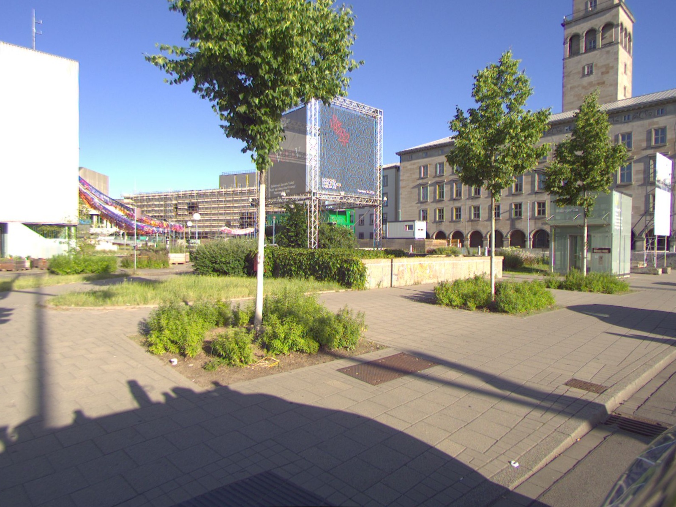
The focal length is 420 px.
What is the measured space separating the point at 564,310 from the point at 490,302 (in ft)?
5.13

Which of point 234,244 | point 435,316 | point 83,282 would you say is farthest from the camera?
point 234,244

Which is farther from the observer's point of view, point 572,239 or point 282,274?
point 572,239

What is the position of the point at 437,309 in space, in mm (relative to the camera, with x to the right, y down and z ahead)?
(2153, 1181, 9320)

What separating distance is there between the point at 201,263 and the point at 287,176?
685 centimetres

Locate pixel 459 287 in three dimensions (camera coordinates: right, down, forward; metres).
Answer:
(3.01, 0.79, 10.63)

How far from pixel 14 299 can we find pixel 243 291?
5.52 m

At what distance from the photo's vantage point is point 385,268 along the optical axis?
45.6ft

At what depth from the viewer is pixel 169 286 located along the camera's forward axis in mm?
11159

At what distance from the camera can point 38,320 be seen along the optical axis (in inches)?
277

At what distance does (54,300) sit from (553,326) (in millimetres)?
10183

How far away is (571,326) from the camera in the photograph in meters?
7.88

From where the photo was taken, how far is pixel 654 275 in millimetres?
22252

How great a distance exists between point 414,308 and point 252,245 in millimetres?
10001

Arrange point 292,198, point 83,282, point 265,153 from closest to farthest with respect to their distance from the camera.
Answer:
point 265,153, point 83,282, point 292,198

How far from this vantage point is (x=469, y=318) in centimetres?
836

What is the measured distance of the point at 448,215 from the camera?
257ft

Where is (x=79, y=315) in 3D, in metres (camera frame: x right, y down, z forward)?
(-4.78, 1.11, 7.51)

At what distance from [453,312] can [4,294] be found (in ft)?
38.3

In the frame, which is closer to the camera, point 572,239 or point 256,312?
point 256,312

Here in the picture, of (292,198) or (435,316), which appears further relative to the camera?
(292,198)

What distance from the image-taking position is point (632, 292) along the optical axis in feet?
46.2

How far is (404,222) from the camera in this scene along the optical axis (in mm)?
71851
